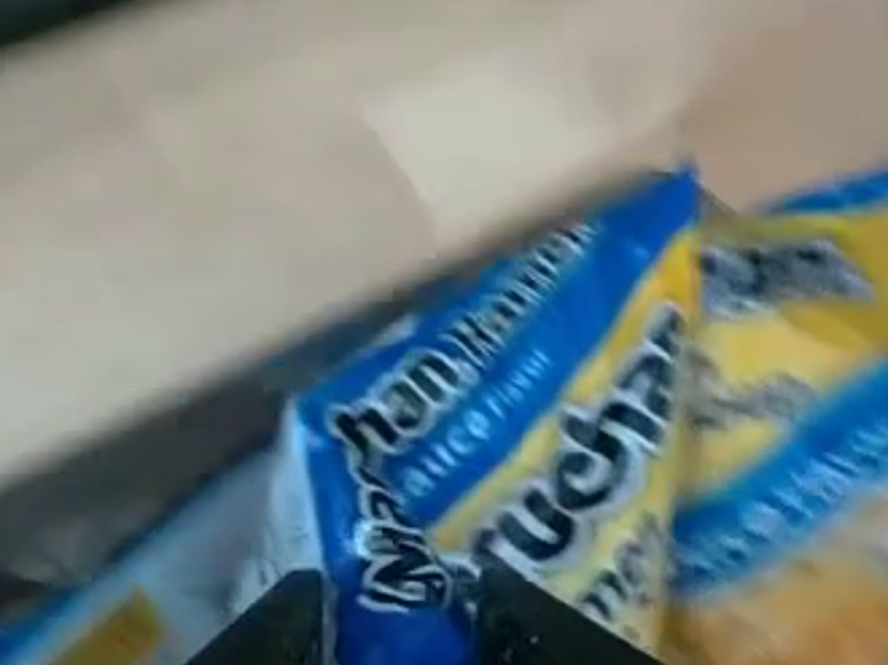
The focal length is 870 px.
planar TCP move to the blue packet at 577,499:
2.8 centimetres right; 0.5 centimetres up
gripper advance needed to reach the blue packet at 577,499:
2.0 centimetres
